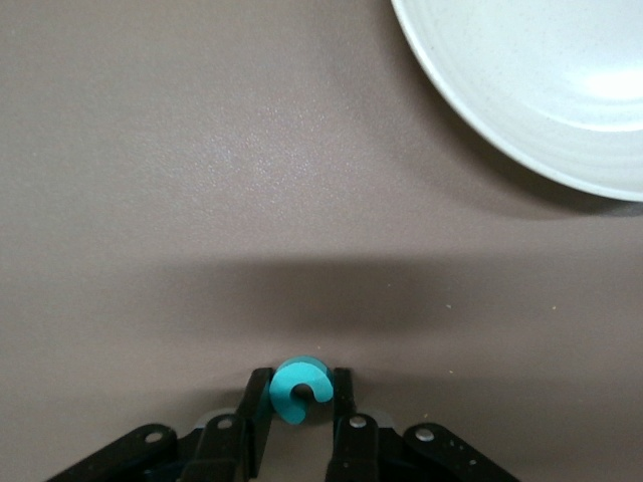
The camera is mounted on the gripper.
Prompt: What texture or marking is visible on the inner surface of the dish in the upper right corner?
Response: The dish has faint curved ridges that follow the shape of its rim.

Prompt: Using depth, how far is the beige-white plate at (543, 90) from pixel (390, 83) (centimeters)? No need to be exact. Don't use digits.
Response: Six centimetres

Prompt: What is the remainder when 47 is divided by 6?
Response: The remainder is 5.

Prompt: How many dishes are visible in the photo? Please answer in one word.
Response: One

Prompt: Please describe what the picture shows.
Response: The picture shows a black two-fingered gripper holding a small curved turquoise object above a greyish-brown surface, with part of a pale round dish in the upper right corner.

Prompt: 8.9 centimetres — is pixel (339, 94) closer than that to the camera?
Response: No

